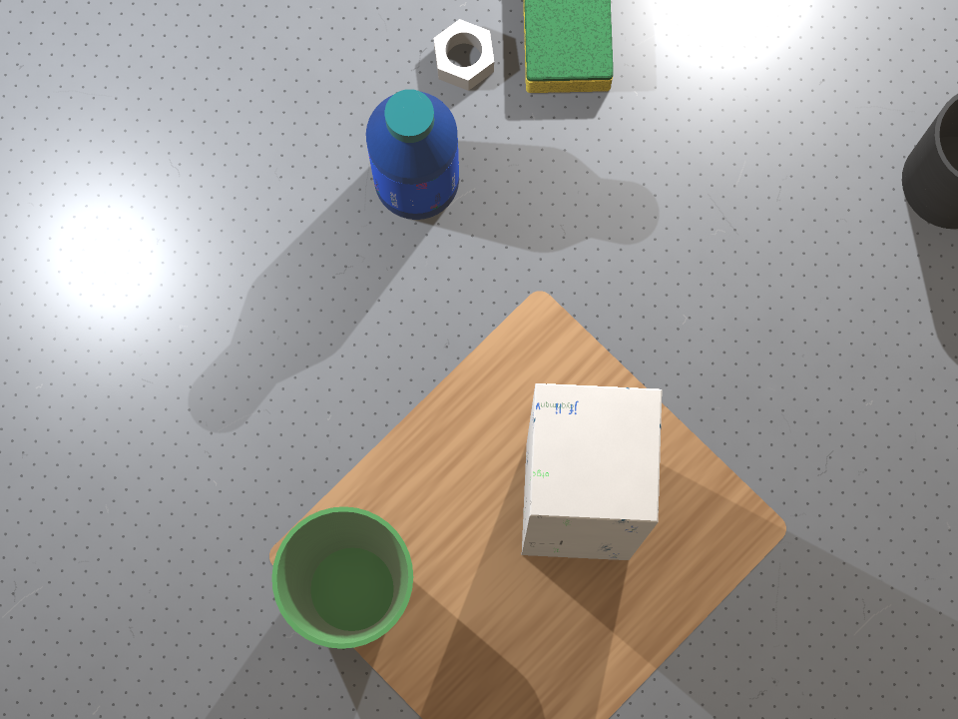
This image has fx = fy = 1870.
Input: What is the distance between the camera and the box at 591,470?
Output: 3.3 feet or so.
Input: please estimate depth for the bottle at 413,154
Output: Close to 3.8 feet.
Input: how far apart the point at 281,80 and the point at 617,380
Output: 1.0 feet or so.
